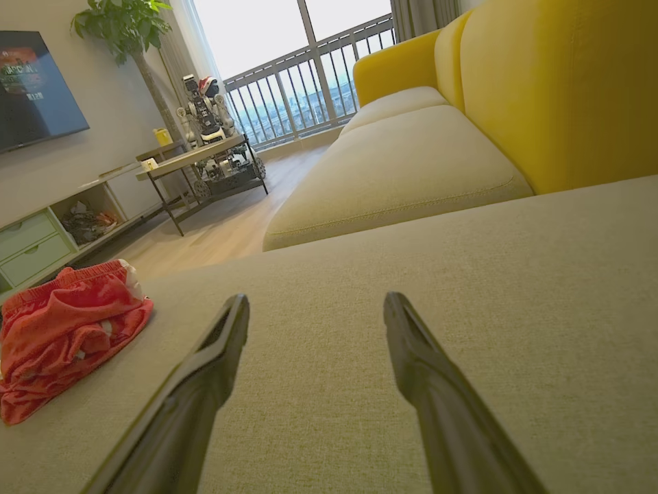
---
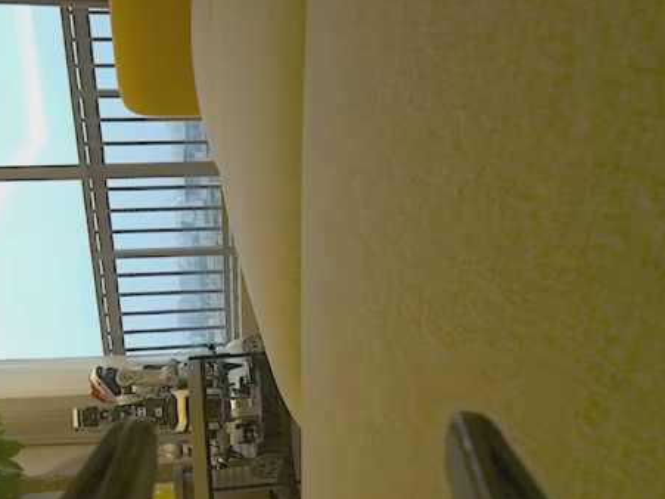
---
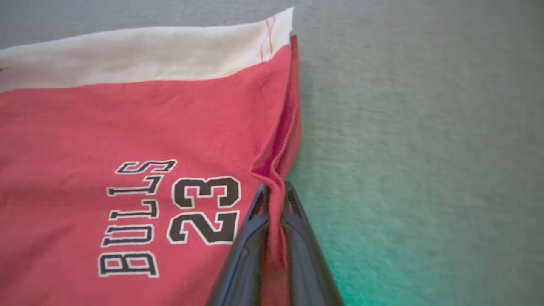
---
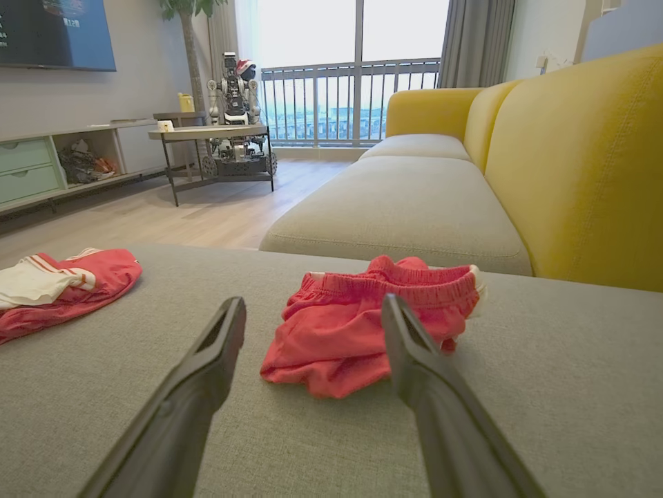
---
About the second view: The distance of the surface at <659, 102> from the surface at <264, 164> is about 67cm.
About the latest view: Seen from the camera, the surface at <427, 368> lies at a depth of 8cm.
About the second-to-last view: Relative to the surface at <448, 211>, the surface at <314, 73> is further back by 3cm.
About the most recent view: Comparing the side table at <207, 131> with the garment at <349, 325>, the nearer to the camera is the garment.
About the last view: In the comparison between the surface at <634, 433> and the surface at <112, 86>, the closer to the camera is the surface at <634, 433>.
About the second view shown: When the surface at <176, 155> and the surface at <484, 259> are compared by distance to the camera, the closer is the surface at <484, 259>.
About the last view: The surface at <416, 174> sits 119cm from the camera.
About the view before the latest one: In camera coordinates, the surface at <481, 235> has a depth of 10cm.
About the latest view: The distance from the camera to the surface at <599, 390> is 27cm.
